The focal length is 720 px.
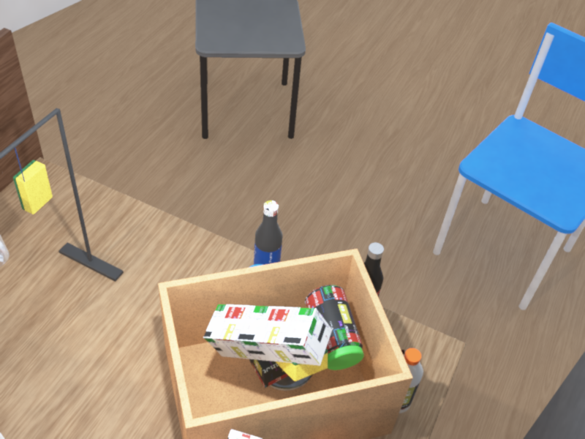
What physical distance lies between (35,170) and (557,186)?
176.8cm

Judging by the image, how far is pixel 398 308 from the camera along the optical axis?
262.0 cm

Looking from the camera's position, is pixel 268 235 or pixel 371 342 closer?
pixel 371 342

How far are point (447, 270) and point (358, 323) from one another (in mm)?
1363

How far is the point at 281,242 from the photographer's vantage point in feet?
5.131

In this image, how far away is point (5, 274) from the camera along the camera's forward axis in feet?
5.287

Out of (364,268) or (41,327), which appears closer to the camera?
(364,268)

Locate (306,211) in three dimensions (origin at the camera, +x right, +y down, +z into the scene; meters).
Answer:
(0.055, -0.031, 2.907)

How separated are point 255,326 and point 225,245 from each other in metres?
0.472

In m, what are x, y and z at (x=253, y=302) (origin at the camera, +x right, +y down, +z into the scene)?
(-0.080, 0.169, 1.465)

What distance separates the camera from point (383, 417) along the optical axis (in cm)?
135.3

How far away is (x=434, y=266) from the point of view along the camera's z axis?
9.066 feet

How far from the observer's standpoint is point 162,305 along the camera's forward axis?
1.323 metres

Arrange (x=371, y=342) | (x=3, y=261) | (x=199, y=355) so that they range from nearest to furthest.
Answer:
(x=3, y=261), (x=371, y=342), (x=199, y=355)

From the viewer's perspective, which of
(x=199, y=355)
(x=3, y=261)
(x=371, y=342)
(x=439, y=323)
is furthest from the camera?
(x=439, y=323)

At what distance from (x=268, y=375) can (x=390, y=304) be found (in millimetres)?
1314

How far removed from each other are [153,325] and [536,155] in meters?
1.593

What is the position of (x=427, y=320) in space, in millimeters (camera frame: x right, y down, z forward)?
(487, 366, 2592)

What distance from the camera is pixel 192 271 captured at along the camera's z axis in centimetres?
165.6

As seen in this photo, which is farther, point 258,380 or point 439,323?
point 439,323

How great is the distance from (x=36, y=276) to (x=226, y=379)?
50.3 centimetres

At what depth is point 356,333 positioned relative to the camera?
4.429 feet

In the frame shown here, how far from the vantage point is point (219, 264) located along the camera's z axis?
1.674 m
